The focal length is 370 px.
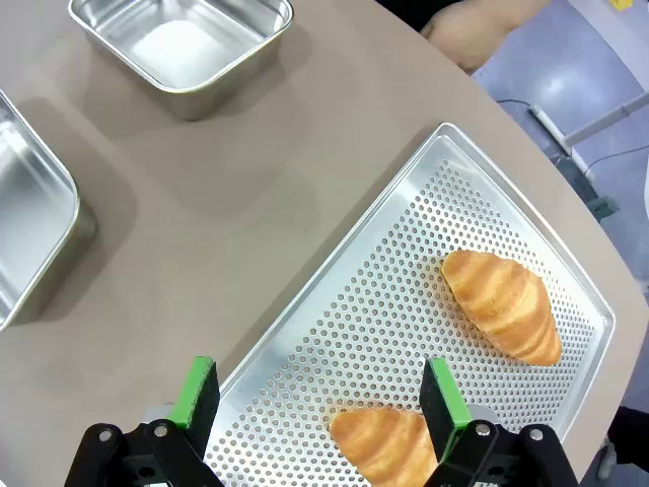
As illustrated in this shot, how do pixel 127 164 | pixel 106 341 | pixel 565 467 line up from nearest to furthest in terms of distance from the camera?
pixel 565 467, pixel 106 341, pixel 127 164

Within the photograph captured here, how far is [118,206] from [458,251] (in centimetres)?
26.4

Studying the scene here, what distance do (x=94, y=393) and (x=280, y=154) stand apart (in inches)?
9.20

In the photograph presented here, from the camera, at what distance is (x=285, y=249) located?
0.268 metres

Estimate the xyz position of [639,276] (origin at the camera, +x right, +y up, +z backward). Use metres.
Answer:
(1.739, -0.141, -1.494)

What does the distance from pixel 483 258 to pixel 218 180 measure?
20.9 cm

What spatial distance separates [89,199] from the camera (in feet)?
0.794

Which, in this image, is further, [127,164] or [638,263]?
[638,263]

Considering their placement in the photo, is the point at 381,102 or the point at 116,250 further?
the point at 381,102

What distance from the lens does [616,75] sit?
6.097ft

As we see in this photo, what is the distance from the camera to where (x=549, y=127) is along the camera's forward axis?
1461mm

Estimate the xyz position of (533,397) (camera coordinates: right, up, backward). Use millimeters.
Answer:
(199, -139, -292)

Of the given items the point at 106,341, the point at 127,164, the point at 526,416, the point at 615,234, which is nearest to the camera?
the point at 106,341

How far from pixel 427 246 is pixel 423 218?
2.3cm

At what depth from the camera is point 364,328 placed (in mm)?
270

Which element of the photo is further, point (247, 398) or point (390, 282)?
point (390, 282)

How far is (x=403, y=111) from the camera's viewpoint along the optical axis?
0.307 m

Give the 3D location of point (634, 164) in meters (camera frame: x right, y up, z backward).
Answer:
(1.879, 0.524, -1.617)

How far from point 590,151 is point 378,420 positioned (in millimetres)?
1943

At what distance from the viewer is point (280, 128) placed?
0.281 metres

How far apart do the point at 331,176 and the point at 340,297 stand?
94mm

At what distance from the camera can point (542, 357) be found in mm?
266

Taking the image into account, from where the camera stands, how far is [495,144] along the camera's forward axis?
32.4 cm
